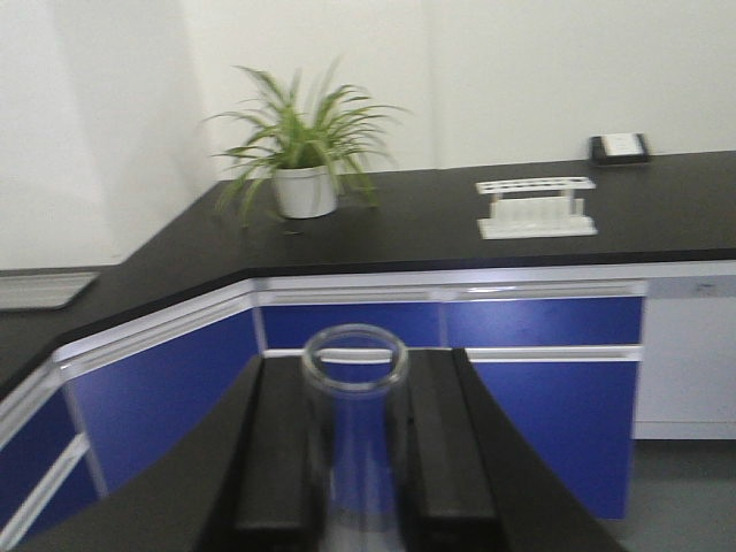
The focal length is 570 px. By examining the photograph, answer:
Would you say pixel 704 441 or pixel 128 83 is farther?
pixel 704 441

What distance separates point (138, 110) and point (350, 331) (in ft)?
4.50

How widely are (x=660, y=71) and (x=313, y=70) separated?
0.99 m

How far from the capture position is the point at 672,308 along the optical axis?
149.8 cm

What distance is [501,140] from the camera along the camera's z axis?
1.73 m

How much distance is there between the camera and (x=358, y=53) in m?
1.67

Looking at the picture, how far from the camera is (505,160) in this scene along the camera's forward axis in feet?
5.73

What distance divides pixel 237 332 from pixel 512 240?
1.963ft

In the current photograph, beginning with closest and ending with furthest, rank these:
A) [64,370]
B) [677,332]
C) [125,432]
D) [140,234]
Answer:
[64,370], [125,432], [140,234], [677,332]

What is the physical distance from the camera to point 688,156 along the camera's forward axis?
5.394 ft

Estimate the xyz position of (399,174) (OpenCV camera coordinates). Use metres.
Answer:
(0.135, -0.241, 1.747)

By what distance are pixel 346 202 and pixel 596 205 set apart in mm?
607

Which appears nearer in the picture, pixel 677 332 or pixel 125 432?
pixel 125 432

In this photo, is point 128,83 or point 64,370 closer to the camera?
point 64,370

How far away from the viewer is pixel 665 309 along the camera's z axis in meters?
1.50

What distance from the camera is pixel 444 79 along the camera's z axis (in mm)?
1676

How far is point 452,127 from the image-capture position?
1.72 meters

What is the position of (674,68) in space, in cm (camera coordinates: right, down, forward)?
(89.6, -51.9, 161.1)

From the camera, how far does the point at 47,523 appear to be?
3.008 feet

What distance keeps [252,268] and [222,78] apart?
0.83 m

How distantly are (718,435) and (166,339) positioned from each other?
5.018 ft

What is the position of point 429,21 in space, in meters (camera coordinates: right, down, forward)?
(0.209, -0.658, 1.623)

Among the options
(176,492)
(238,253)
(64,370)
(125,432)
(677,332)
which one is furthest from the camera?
(677,332)
